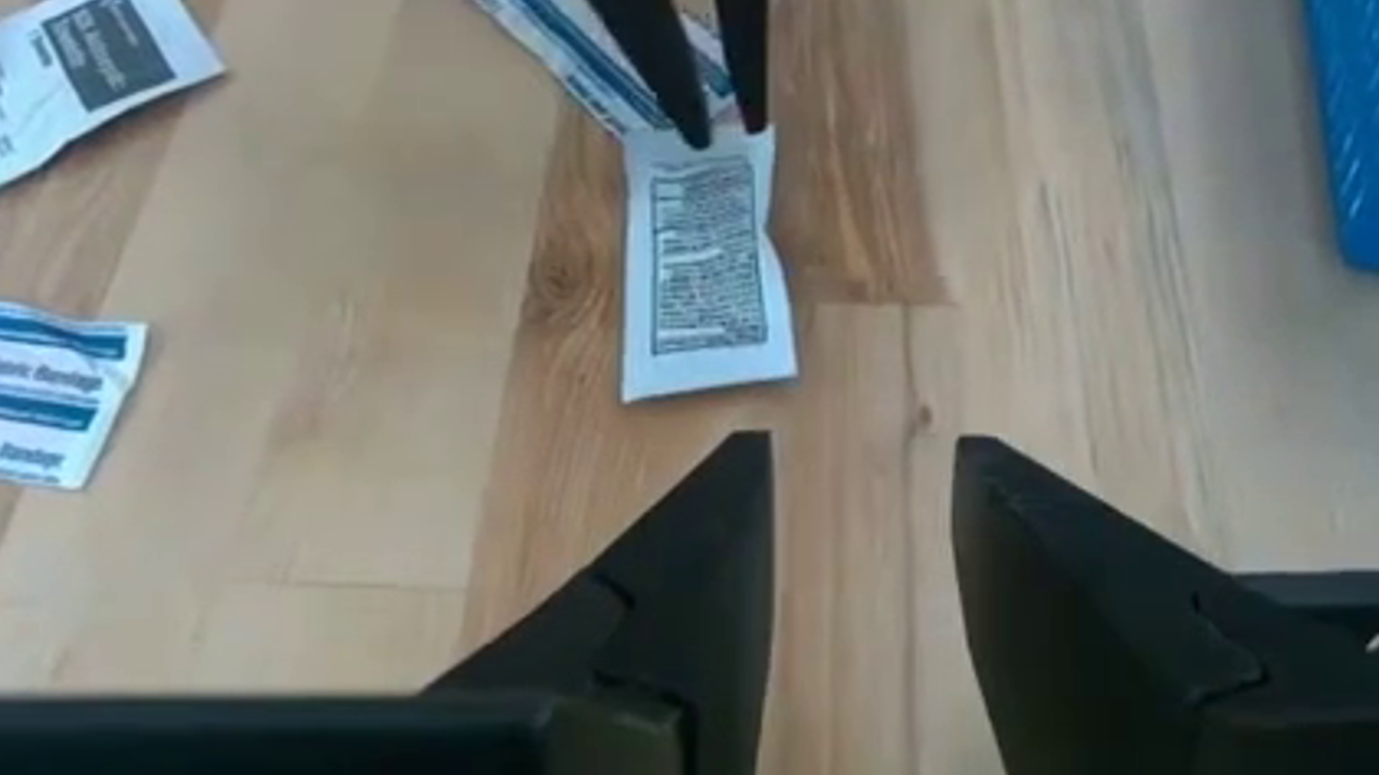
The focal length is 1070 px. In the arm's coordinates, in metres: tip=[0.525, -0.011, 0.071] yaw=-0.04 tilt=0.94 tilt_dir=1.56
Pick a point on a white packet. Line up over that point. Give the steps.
White packet: pixel (93, 54)
Going straight down, the gripper lands at: (846, 663)
Error right in the image ≈ -0.173 m
Error up in the image ≈ 0.137 m
Image right, in the arm's axes = (cos(yaw), sin(yaw)) = (cos(-0.04), sin(-0.04)) = (0.999, -0.040)
Image up, in the arm's axes = (-sin(yaw), cos(yaw)) = (0.040, 0.999)
Move = error right × image right + error up × image up = -0.173 × (0.999, -0.040) + 0.137 × (0.040, 0.999) = (-0.167, 0.144) m
Target = tip + move = (0.525, -0.011) + (-0.167, 0.144) = (0.358, 0.133) m
Length of the move = √((-0.167)² + 0.144²) = 0.221 m
Lined up already (within 0.02 m)? 0.221 ≥ 0.02, so no
